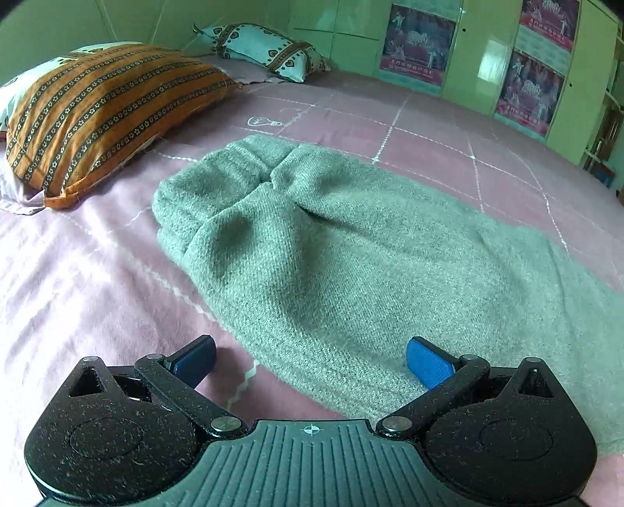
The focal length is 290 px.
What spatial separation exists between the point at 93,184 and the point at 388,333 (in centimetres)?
30.6

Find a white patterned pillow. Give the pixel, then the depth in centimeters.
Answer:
(265,51), 64.2 centimeters

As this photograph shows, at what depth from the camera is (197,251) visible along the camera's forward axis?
151 mm

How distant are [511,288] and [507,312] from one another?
0.03 meters

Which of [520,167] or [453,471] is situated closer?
[453,471]

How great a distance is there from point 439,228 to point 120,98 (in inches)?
14.80

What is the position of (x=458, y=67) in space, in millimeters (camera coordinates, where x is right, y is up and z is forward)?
(850, 1188, 1272)

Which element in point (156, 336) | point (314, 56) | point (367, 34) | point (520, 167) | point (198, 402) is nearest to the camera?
point (198, 402)

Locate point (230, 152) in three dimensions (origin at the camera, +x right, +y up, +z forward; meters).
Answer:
(-0.062, 0.089, 0.205)

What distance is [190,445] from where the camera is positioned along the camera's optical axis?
0.168 ft

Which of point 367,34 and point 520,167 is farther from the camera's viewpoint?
point 367,34

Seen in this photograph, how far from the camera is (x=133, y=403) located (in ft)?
0.20

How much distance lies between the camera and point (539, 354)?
15.2 centimetres

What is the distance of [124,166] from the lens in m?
0.27

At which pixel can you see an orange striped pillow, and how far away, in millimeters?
(98, 109), 229 millimeters

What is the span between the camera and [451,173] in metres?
0.36

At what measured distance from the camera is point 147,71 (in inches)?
11.32

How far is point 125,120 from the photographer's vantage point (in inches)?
10.24

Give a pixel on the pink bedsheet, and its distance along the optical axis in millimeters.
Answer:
(78, 281), 153 millimeters

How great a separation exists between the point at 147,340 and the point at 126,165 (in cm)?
24.4
